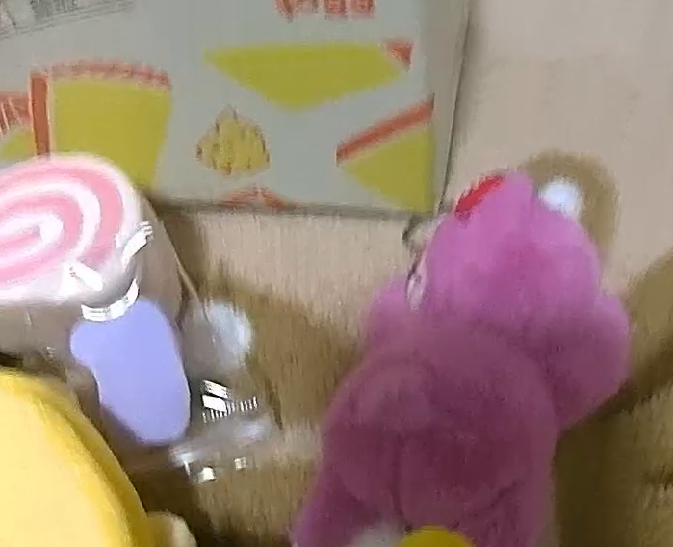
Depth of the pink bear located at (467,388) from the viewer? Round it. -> About 5 inches
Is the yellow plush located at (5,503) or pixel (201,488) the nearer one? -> The yellow plush located at (5,503)
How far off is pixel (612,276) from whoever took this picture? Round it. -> About 7 inches
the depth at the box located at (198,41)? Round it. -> About 6 inches
